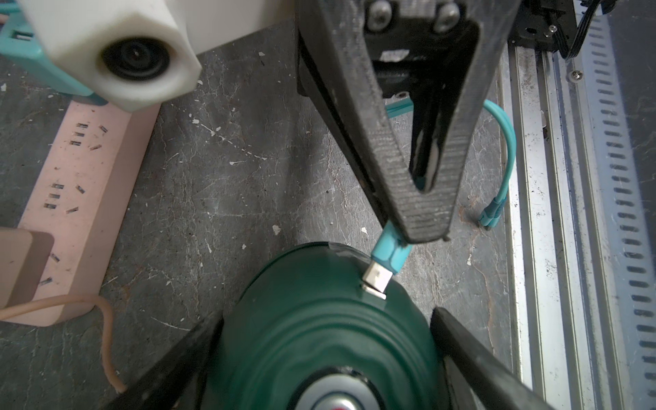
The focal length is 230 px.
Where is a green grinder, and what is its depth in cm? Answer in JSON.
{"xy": [319, 345], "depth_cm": 6.5}
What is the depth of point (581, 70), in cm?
23.9
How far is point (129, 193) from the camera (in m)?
0.18
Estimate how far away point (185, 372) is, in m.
0.07
